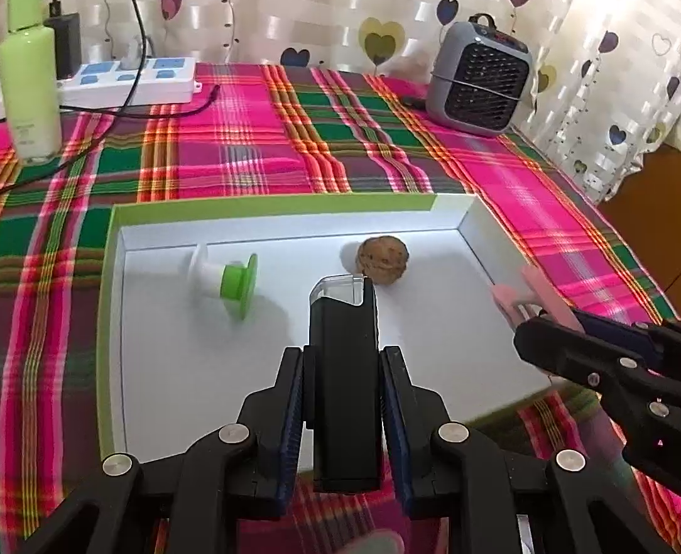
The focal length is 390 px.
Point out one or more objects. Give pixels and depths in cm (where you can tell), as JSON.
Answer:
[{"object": "green-and-white spool", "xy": [232, 280], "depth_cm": 18.1}, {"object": "power strip", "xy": [165, 83], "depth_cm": 31.0}, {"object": "brown walnut", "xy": [382, 259], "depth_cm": 21.5}, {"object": "black rectangular case", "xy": [343, 380], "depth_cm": 10.6}, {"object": "green bottle", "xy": [27, 85]}, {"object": "small heater", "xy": [480, 85], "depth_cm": 37.8}]

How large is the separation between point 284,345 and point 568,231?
1.018 feet

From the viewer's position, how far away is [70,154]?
25.0 centimetres

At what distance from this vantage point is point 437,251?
0.27 metres

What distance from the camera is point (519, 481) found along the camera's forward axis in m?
0.07

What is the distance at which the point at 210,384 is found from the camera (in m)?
0.17

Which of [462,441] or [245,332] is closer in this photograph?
[462,441]

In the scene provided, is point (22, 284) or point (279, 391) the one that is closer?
point (279, 391)

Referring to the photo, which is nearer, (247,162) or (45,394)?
(45,394)

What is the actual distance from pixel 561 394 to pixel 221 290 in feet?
0.69

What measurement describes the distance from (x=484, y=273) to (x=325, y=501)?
18.7 cm

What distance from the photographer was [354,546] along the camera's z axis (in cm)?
11.9

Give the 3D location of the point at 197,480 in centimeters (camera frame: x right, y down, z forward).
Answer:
(-2.8, 4.0, 6.4)

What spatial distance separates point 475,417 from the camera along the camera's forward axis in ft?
0.61

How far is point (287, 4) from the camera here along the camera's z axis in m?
0.41

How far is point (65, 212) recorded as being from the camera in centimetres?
20.9

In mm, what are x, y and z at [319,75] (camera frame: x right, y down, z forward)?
(-27, -257, 447)
